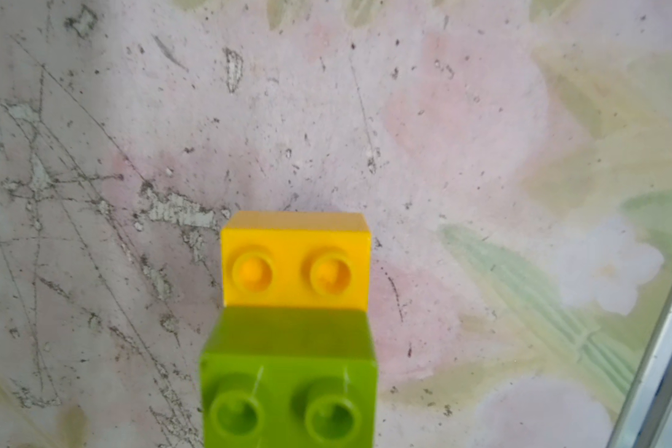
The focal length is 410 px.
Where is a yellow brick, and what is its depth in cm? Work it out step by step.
Location: (293, 255)
Opposite edges: (222, 257), (369, 262)
Size in the image = √((369 - 222)² + (262 - 257)²) = 147 px
True size ≈ 3.1 cm
Distance from the camera = focal length · true size / size in the image = 410 · 3.1 / 147 = 8.6 cm
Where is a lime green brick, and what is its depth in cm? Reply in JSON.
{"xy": [289, 365], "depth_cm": 7.1}
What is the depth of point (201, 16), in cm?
16.4
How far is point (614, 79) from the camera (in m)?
0.162
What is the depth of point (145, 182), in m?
0.183
